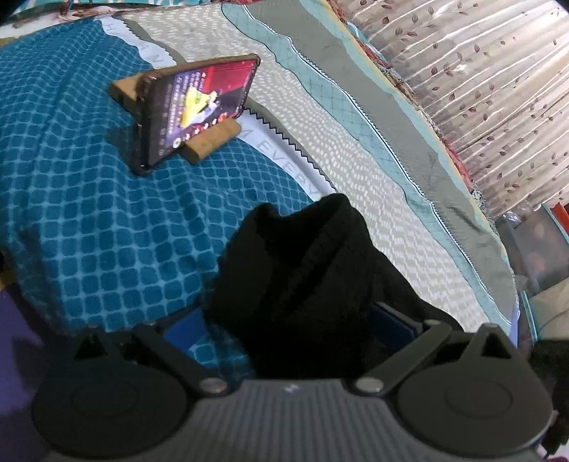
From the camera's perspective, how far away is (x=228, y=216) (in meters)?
0.179

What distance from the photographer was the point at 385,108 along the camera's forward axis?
621mm

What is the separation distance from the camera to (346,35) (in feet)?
2.085

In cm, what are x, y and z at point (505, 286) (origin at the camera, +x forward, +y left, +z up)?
(77.3, -83.0, -16.3)

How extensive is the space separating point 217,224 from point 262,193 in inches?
2.76

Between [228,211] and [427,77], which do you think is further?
[427,77]

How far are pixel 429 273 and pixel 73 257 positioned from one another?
527mm

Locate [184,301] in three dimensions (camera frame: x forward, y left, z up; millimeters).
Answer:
(134, 58, -31)

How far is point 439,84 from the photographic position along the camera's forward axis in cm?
102.5

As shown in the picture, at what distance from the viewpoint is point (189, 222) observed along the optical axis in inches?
6.16

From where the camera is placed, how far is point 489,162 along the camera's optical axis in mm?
1171

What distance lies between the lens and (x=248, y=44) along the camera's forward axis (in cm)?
41.4

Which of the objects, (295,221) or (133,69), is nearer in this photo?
(295,221)

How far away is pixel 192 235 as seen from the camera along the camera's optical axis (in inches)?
6.01

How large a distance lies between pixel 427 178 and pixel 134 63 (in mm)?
713

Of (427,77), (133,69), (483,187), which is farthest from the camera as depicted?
(483,187)

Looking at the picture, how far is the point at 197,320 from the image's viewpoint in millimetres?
123

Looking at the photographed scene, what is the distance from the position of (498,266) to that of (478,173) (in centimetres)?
77.0

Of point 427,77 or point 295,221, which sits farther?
point 427,77

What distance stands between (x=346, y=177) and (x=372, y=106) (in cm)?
34.0

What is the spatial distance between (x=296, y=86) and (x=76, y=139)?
0.440m

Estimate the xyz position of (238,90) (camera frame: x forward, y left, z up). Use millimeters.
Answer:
(228, 52, 153)

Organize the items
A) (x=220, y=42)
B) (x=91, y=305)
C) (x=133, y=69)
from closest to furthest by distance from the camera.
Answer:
(x=91, y=305) < (x=133, y=69) < (x=220, y=42)
